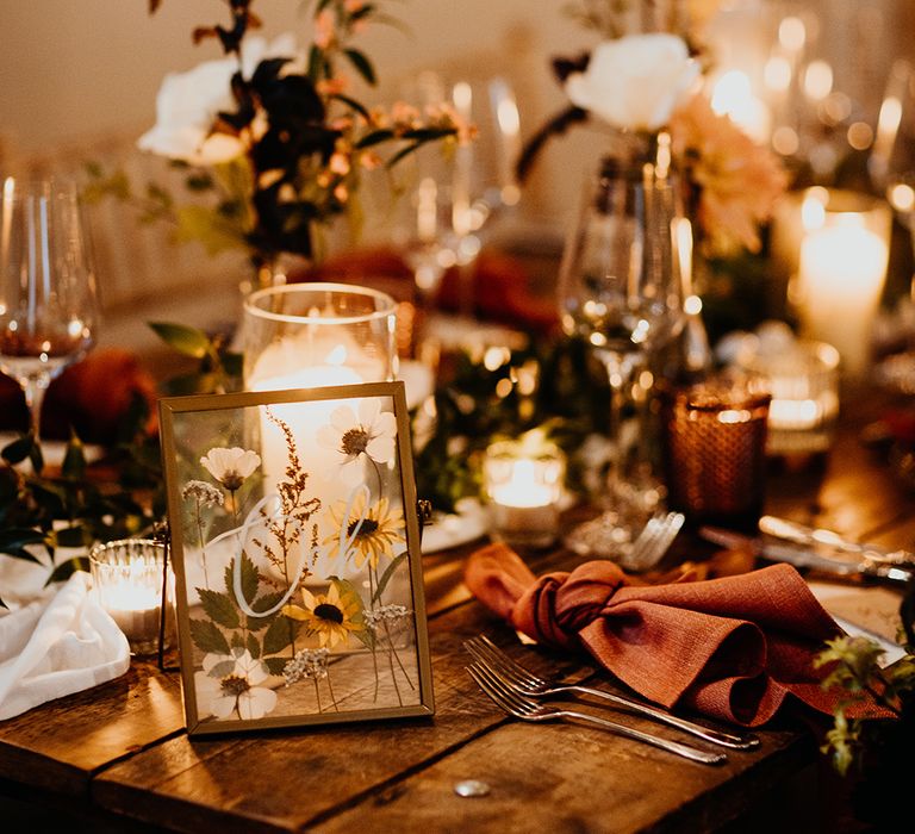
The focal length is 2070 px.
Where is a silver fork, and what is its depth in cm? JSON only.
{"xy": [552, 689], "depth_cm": 112.5}
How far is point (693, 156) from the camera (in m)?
1.452
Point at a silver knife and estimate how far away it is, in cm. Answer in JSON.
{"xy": [809, 558], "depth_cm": 132.2}
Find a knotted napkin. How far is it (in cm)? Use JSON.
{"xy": [672, 629], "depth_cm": 113.8}
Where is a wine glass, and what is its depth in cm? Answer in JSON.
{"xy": [623, 322], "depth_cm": 133.1}
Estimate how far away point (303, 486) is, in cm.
109.9
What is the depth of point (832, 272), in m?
1.730
